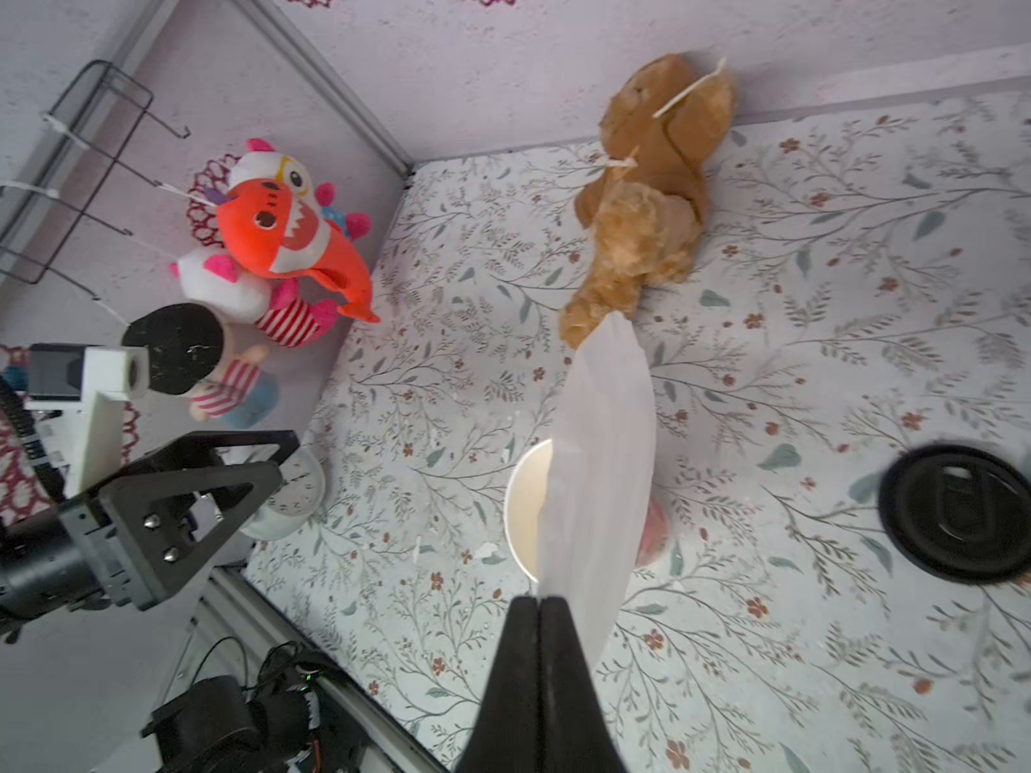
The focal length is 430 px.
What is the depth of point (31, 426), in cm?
26.3
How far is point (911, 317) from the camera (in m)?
0.365
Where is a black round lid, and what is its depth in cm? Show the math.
Position in the image: (961, 513)
Edges: (947, 579), (979, 449)
Span in pixels = √((979 - 947)² + (579 - 449)²) = 134 px
Actual span ≈ 9.0 cm
Distance = focal length · actual span / span in pixels = 430 · 9.0 / 134 = 28.9 cm
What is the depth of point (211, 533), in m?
0.264
